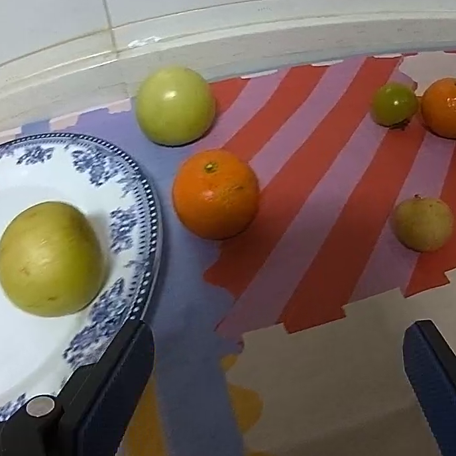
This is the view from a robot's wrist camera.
What gripper opening do I need for the green apple at (174, 99), in centimetres? Answer in JSON.
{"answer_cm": 4.6}

Can you tell whether the small orange at (215, 185) is broader than 9 cm? Answer in JSON.
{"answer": false}

Any idea how far the small orange at (215, 185) is from the green apple at (174, 99), in centimetres? Answer in JSON.
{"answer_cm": 7.8}

